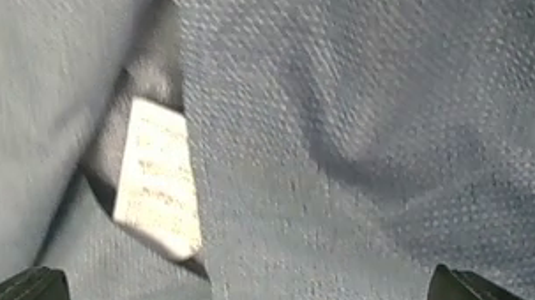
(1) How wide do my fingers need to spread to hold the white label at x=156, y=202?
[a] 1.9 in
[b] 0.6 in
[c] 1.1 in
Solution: c
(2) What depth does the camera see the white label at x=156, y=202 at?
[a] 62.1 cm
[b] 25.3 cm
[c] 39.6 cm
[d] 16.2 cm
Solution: b
